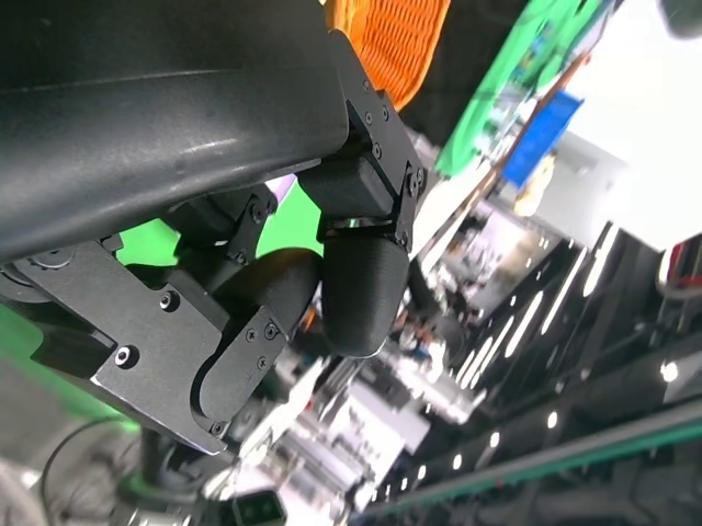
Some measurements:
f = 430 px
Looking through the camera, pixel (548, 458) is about 4.38 m away.
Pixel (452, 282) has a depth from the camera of 6.45 m.
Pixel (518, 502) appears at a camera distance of 4.76 m.
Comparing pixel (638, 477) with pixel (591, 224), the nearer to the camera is pixel (591, 224).
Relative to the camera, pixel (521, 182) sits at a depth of 1.12 m.
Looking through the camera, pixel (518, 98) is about 0.99 m away.
